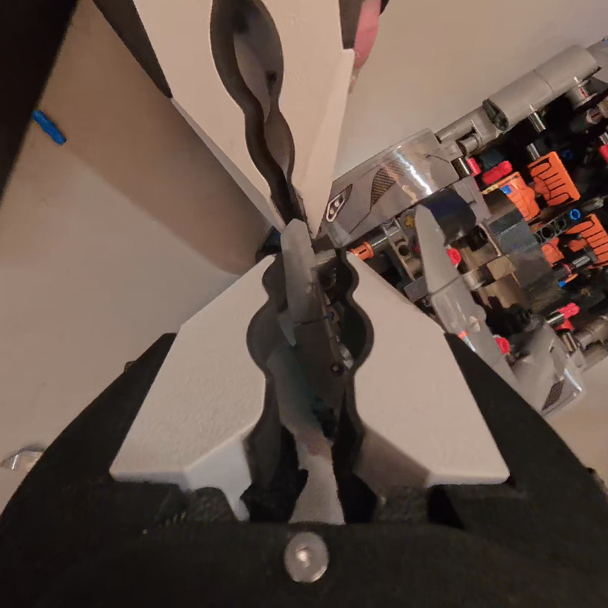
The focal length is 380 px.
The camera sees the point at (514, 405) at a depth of 7.6 centimeters.
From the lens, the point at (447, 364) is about 8.5 centimeters away.
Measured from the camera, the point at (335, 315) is 14.5 centimeters away.
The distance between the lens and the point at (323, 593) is 4.7 centimeters.
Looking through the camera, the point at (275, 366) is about 18.1 centimeters away.
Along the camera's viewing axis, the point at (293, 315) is 14.3 centimeters out.
